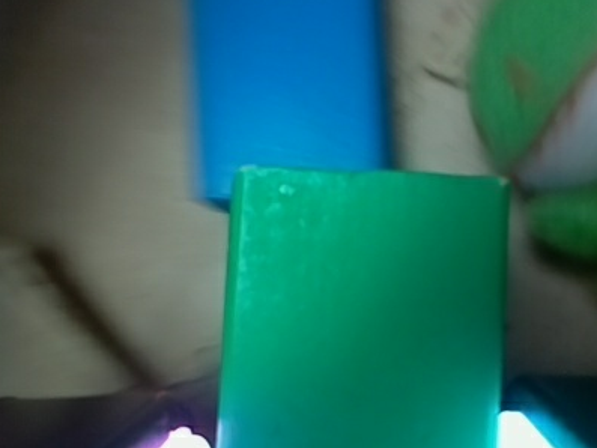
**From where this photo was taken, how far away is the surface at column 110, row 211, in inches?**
4.4

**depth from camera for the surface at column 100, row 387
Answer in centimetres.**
10.7

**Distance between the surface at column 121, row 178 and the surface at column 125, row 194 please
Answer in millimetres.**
4

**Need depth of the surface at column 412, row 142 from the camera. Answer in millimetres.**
99

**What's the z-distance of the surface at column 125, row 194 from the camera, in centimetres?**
11.3

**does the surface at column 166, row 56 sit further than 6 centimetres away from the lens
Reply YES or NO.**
YES

